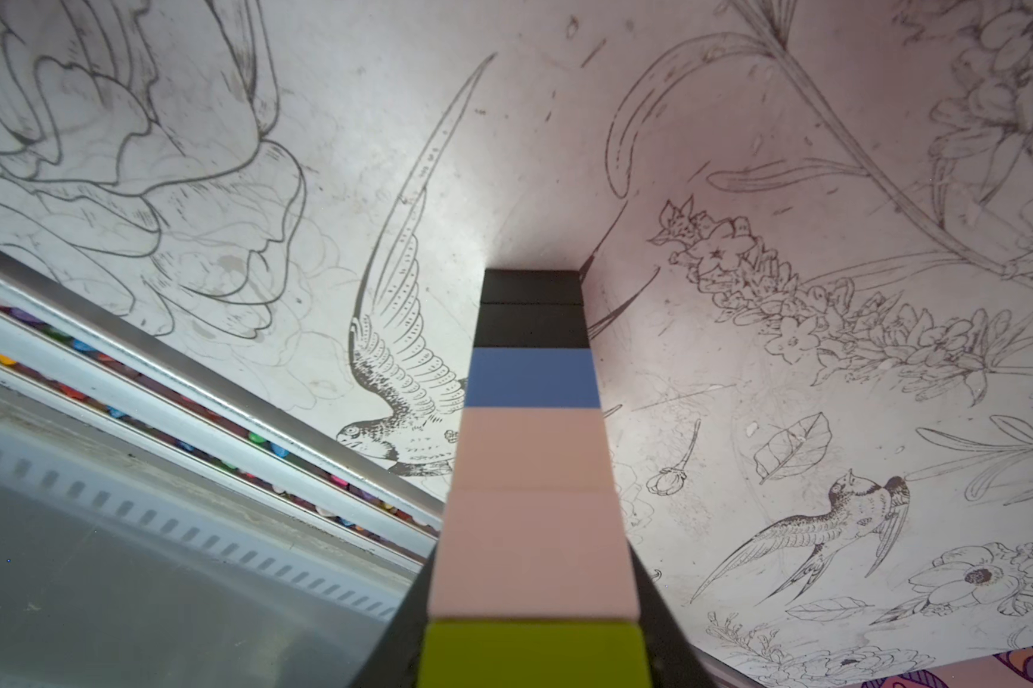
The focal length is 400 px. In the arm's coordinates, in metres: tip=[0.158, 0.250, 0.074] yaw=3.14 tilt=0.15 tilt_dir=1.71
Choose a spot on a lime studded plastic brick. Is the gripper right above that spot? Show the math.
Lime studded plastic brick: pixel (475, 653)
Where the gripper would land: (530, 350)
Offset right in the image ~ -0.008 m
Offset up in the image ~ 0.029 m (measured parallel to the ground, though from here the point appears below the landing spot)
Image right, in the arm's axes = (cos(yaw), sin(yaw)) = (cos(3.14), sin(3.14)) = (-1.000, 0.002)
Image up, in the arm's axes = (-sin(yaw), cos(yaw)) = (-0.002, -1.000)
Move = offset right * image right + offset up * image up = -0.008 * (-1.000, 0.002) + 0.029 * (-0.002, -1.000) = (0.008, -0.029) m
Target = tip + move = (0.158, 0.250) + (0.008, -0.029) = (0.166, 0.221) m
Length of the move = sqrt(0.008**2 + (-0.029)**2) = 0.030 m
Lined up (within 0.02 m)? 0.030 >= 0.02, so no
